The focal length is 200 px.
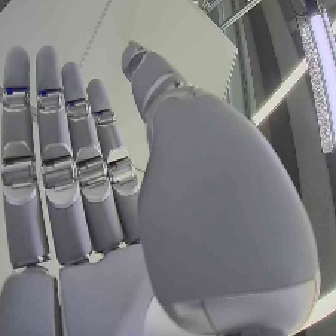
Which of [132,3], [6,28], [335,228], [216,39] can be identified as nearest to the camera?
[6,28]

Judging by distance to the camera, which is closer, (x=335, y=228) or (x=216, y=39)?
(x=216, y=39)

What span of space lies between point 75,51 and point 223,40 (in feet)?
3.463

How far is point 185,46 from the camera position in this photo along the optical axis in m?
1.241

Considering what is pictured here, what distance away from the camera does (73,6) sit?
892mm

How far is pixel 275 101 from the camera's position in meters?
1.662

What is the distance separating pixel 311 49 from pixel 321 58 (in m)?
0.045

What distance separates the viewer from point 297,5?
2.111 m

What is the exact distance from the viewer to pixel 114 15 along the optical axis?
1.016m

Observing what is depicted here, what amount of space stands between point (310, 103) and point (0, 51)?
3.163 metres

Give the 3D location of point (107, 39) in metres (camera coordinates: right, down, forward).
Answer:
(-0.353, -0.588, 1.030)

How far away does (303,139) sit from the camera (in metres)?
2.359

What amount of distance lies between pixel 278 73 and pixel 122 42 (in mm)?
2366

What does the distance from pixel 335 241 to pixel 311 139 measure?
1.096m

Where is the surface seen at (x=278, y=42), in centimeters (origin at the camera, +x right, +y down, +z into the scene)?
(163.9, -140.2, 242.4)

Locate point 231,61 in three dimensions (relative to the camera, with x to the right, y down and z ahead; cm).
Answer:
(49.2, -63.9, 140.5)

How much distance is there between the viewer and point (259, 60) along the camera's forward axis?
2.690 m

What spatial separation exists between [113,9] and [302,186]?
2716mm

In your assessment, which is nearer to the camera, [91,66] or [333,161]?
[91,66]

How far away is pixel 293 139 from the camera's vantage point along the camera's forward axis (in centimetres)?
248.9

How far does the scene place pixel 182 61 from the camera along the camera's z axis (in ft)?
4.111

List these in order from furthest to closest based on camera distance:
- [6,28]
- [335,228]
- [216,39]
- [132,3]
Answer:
[335,228]
[216,39]
[132,3]
[6,28]
